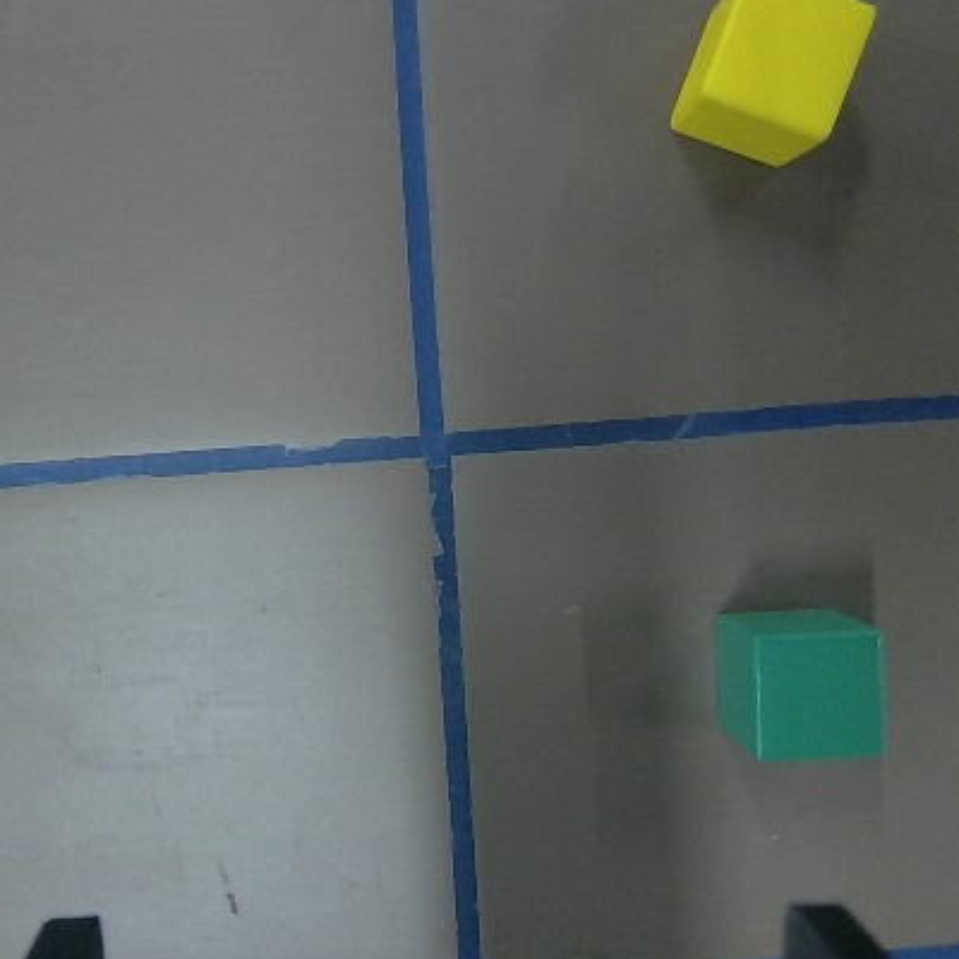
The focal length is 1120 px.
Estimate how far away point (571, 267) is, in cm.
45.4
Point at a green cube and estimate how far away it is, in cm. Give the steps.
Pixel: (799, 674)
Endpoints: (718, 684), (883, 684)
Size in the image = 883 - 718 = 165 px
True size ≈ 6.4 cm
Depth = focal length * true size / size in the image = 1120 * 6.4 / 165 = 43.4 cm
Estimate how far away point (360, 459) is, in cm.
46.9
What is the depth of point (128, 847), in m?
0.50
